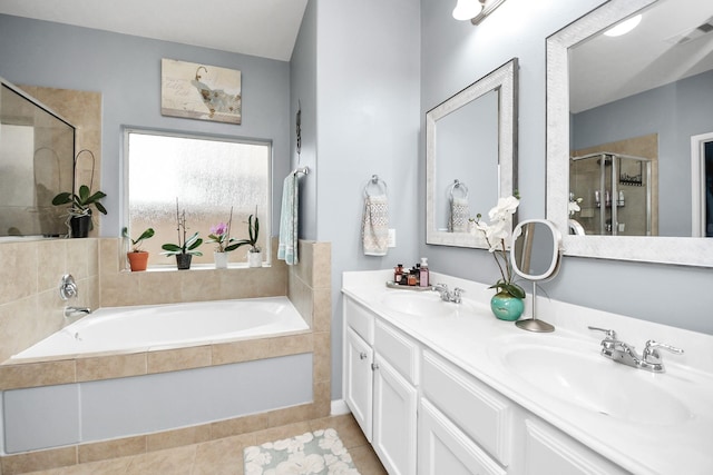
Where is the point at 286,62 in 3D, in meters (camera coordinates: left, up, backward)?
(0.65, 1.63, -2.97)

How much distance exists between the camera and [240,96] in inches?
111

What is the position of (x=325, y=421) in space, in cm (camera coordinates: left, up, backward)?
(19, -113, -196)

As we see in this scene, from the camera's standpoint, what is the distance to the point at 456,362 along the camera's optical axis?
905 mm

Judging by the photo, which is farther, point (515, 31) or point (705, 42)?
point (515, 31)

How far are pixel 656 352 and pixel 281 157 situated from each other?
2802mm

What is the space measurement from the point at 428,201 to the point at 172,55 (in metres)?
2.45

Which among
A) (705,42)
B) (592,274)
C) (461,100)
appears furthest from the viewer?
(461,100)

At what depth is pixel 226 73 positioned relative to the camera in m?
2.77

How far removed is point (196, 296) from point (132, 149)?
135 cm

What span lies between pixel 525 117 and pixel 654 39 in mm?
459

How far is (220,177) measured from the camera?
2.95 m

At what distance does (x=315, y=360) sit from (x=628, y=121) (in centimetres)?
187

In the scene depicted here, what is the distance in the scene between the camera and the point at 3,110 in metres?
1.71

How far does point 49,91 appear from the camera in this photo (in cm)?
237

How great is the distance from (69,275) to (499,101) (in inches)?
109

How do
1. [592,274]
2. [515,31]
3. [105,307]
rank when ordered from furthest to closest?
[105,307] → [515,31] → [592,274]

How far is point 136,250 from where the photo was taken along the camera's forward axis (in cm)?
262

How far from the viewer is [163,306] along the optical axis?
2582mm

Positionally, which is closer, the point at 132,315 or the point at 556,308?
the point at 556,308

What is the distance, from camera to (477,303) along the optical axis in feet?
5.25

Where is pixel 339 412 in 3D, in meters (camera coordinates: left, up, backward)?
(0.11, -1.11, -2.02)

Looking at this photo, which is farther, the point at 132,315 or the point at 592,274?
the point at 132,315
